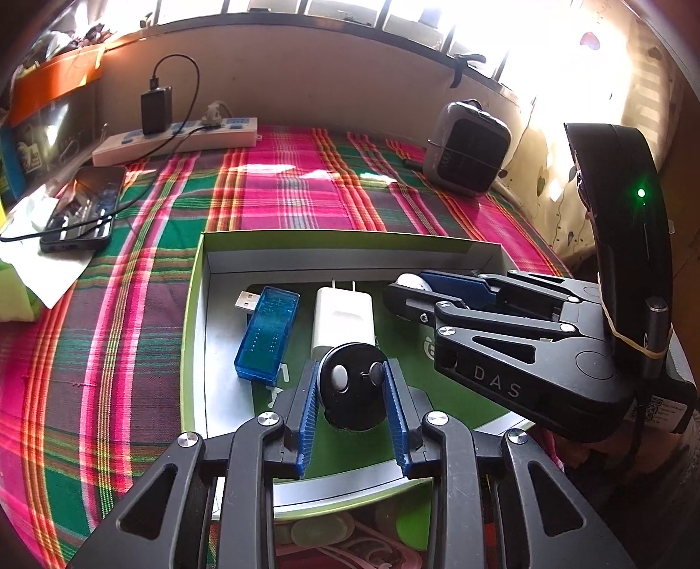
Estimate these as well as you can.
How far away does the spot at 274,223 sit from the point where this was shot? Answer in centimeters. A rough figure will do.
21

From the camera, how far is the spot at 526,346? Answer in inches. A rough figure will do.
3

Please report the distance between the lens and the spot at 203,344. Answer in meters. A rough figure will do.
0.13

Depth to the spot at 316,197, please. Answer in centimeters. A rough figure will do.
25

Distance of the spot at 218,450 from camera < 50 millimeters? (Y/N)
N

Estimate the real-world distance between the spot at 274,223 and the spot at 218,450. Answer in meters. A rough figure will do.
0.18

